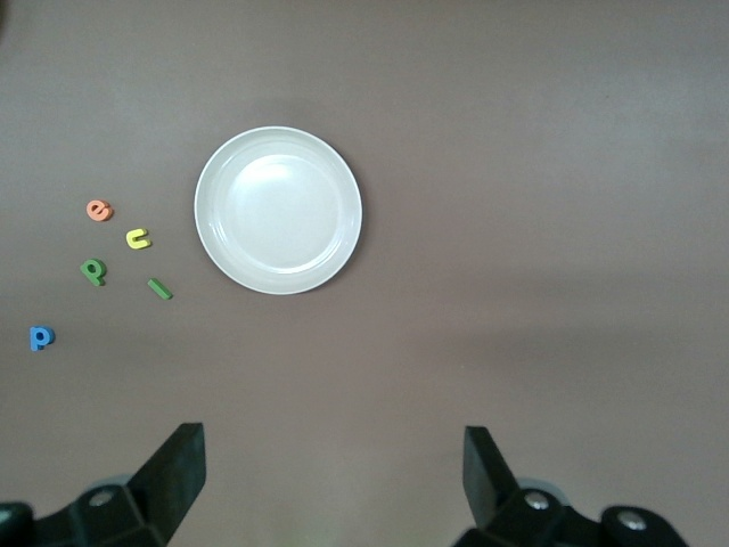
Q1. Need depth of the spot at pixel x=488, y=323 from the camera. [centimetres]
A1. 57 cm.

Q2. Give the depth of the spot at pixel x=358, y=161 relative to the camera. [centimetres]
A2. 53 cm.

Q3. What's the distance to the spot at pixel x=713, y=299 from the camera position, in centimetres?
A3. 56 cm.

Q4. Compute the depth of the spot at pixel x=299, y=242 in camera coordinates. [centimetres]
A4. 55 cm.

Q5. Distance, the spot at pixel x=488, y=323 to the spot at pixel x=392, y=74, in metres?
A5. 0.33 m.

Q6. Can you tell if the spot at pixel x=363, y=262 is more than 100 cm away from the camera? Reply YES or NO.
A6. NO.

